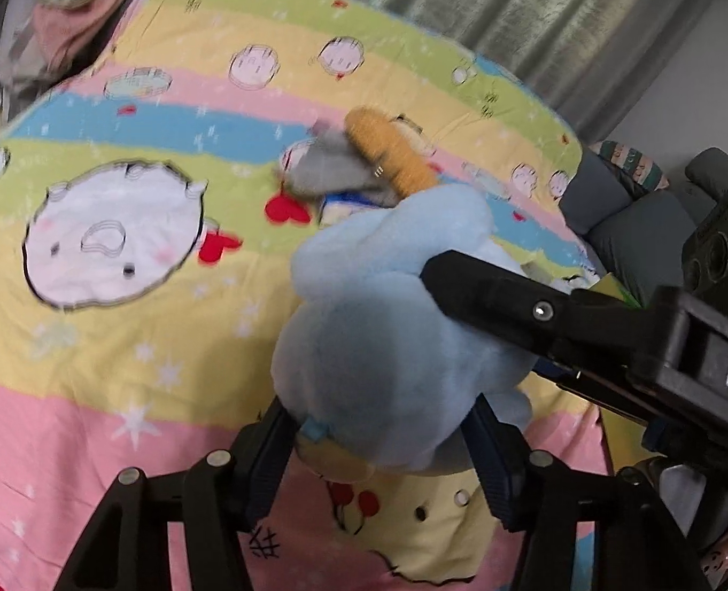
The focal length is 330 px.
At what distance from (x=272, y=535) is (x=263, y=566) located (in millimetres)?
15

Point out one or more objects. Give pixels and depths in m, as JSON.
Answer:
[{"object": "sheet", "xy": [116, 368], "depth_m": 0.130}, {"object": "dark grey cushioned seat", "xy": [629, 218], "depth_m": 0.691}]

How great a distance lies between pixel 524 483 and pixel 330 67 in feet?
1.826

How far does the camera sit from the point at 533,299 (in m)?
0.072

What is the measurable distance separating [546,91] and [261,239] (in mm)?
1238

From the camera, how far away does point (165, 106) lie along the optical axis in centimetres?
28.5

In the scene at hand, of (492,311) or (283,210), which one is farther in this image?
(283,210)

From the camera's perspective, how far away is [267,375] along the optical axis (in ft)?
0.551

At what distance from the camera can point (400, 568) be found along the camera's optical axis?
11.6 cm

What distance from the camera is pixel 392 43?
433 mm

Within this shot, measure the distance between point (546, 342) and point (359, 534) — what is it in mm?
127

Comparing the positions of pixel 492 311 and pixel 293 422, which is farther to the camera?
pixel 293 422

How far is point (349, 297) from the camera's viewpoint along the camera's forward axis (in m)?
0.097

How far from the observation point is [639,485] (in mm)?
51

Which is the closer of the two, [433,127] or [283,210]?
[283,210]

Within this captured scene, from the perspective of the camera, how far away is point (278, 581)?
0.091 m

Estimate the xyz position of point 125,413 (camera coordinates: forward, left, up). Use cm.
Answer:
(12.0, 11.7, -5.5)

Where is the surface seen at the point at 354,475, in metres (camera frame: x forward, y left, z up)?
(0.095, 0.004, -0.058)
